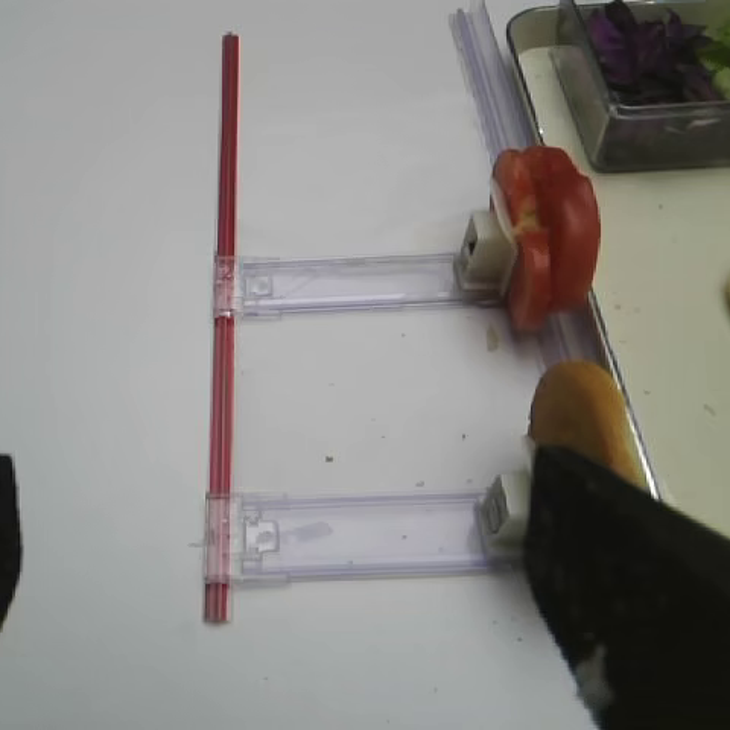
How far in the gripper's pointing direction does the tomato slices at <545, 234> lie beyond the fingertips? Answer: 23.1 cm
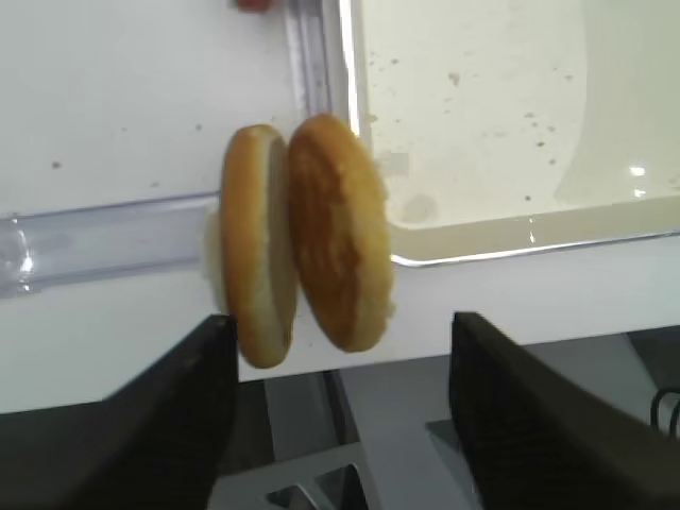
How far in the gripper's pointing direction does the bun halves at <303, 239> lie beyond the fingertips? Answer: 9.0 cm
